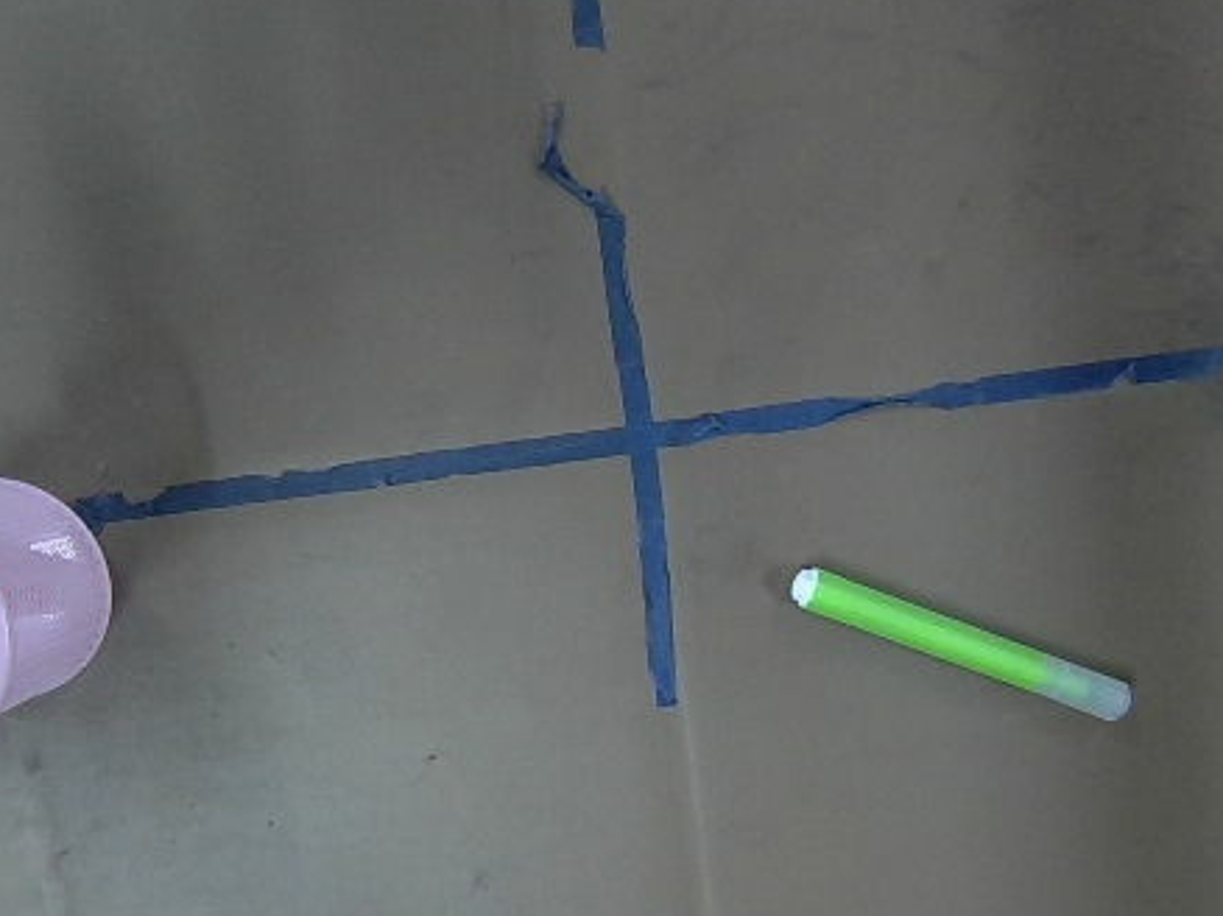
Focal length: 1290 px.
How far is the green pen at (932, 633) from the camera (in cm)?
49.5
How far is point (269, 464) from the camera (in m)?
0.473
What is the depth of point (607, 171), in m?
0.458
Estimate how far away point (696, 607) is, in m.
0.486
